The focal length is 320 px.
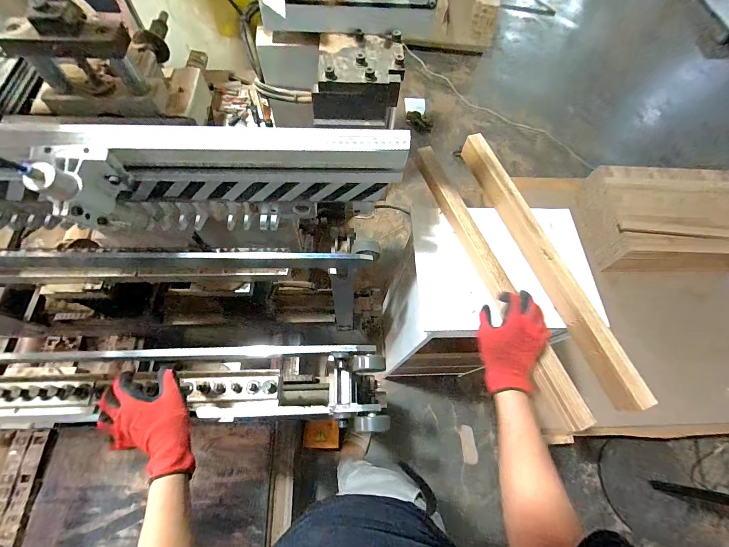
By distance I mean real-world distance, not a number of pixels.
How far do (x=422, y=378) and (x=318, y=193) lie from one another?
105.8 cm

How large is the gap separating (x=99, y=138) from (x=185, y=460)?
17.89 inches

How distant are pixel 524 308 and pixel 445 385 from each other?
0.889 m

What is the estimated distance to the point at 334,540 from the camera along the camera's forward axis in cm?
36.9

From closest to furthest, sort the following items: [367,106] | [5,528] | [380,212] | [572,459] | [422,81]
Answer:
1. [367,106]
2. [5,528]
3. [572,459]
4. [380,212]
5. [422,81]

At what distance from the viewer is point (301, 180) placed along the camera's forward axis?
1.748 ft

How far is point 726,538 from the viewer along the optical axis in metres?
1.287

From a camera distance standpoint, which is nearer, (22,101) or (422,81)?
(22,101)

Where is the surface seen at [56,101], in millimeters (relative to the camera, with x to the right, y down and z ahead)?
(-627, -351, 661)

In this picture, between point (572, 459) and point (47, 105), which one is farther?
point (572, 459)

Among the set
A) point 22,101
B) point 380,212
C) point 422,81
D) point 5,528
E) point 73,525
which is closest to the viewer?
point 22,101

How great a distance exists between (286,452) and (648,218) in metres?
1.667

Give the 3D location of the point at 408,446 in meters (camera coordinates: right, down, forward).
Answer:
(0.180, 0.711, 1.332)

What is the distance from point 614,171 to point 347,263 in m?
1.371

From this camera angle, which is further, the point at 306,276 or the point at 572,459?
the point at 572,459

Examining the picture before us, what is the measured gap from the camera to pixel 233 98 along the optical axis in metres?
0.883

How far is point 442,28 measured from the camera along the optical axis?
2284mm

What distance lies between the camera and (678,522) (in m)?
1.158

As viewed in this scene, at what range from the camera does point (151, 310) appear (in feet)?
3.315

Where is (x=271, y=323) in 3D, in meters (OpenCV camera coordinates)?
(-0.316, 0.168, 1.098)

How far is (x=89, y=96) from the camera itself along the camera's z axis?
26.25 inches

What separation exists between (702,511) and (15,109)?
253.9 cm

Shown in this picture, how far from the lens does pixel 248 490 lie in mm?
965
